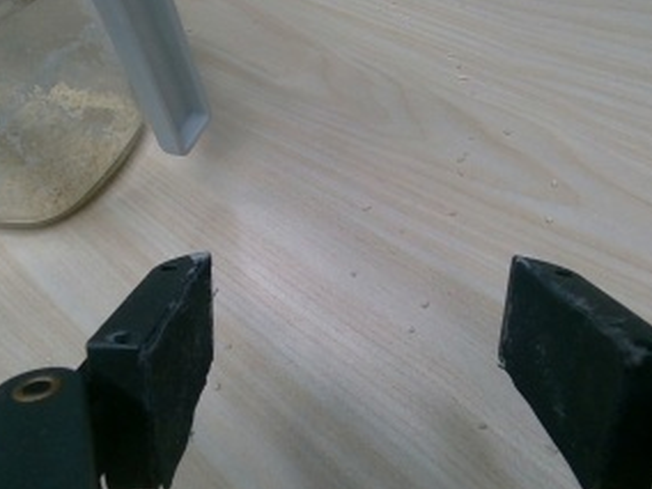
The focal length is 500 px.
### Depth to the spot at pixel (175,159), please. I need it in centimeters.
18.0 cm or so.

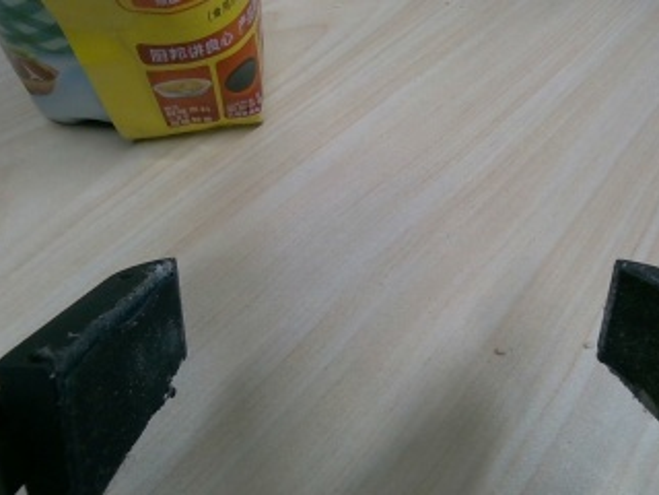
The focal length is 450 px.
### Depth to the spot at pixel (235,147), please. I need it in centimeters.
15.6 cm or so.

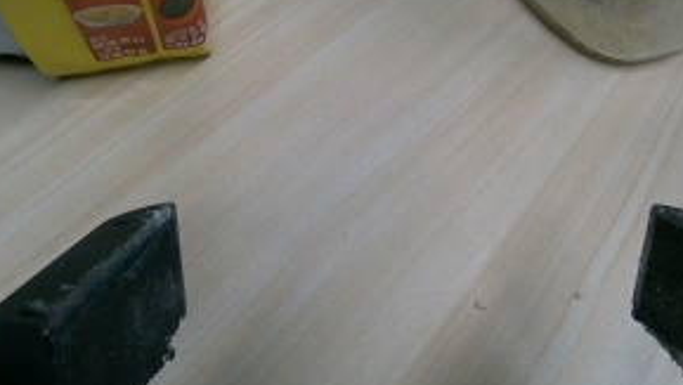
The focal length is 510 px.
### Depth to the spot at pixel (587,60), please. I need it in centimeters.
17.4 cm or so.

